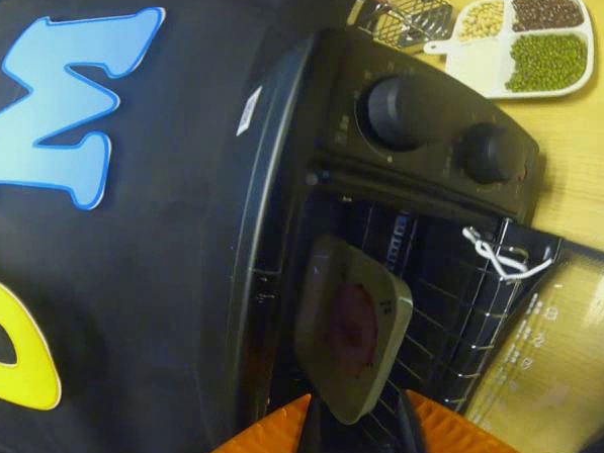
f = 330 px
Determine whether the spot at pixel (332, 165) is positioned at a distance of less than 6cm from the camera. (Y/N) N
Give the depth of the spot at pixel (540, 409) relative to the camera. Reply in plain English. About 14.0cm.
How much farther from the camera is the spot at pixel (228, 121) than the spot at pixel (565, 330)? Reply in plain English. It's 26.8cm farther away.
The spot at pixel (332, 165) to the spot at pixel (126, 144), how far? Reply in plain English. 36.9cm
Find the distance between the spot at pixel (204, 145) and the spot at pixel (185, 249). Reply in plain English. They're about 16.3cm apart.
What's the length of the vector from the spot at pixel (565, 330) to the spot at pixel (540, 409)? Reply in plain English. Looks like 6.7cm.
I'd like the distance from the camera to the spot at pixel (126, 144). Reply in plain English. Close to 37.7cm.
